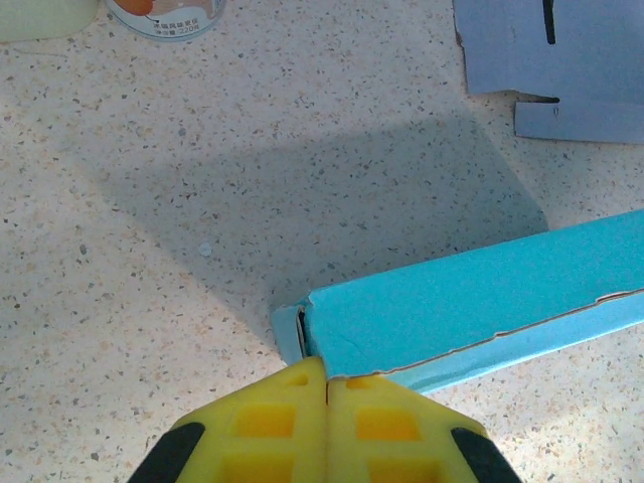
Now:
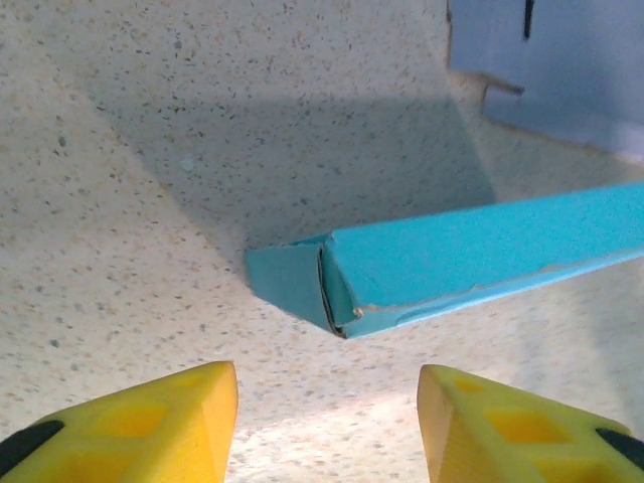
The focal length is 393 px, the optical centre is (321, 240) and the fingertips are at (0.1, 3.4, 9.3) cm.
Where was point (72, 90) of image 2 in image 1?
[88, 197]
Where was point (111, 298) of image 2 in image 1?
[145, 400]
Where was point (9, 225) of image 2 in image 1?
[41, 341]
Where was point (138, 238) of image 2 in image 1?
[165, 334]
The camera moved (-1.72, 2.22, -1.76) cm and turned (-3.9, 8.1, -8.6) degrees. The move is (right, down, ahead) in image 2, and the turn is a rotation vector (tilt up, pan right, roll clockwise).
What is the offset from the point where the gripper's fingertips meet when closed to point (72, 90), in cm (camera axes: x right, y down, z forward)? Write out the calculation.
Match in image 1: (88, 197)
Lens distortion: small
With the camera's turn undone = (88, 197) rotated by (3.9, -8.1, 8.6) degrees = (14, 121)
Shift in x = 14 − 72 = -58 px
Pixels from centre = 14 − 321 = -307 px
Depth = (focal length × move right − pixels from centre × move ahead) / shift = (393 × (-1.72) − (-307) × (-1.76)) / (-58) = (-675.96 − 540.32) / (-58) = -1216.28 / (-58) = 21.0 cm
Right of the camera ≈ -13.5 cm
Down from the camera ≈ -8.2 cm
Offset = (right, down, depth) − fingertips = (-13.5, -8.2, 21.0) − (0.1, 3.4, 9.3) = (-13.6, -11.6, 11.7) cm
Would closing now pinch that exact spot? no
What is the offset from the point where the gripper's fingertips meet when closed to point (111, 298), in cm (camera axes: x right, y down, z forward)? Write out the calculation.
Match in image 1: (145, 400)
Lens distortion: small
With the camera's turn undone = (145, 400) rotated by (3.9, -8.1, 8.6) degrees = (57, 348)
Shift in x = 57 − 111 = -54 px
Pixels from centre = 57 − 321 = -264 px
Depth = (focal length × move right − pixels from centre × move ahead) / shift = (393 × (-1.72) − (-264) × (-1.76)) / (-54) = (-675.96 − 464.64) / (-54) = -1140.6 / (-54) = 21.1 cm
Right of the camera = (x − centre x) × depth / focal length = (111 − 321) × 21.1 / 393 = -11.3 cm
Down from the camera = (y − centre y) × depth / focal length = (298 − 240) × 21.1 / 393 = 3.1 cm
Offset = (right, down, depth) − fingertips = (-11.3, 3.1, 21.1) − (0.1, 3.4, 9.3) = (-11.4, -0.3, 11.8) cm
Would closing now pinch that exact spot? no
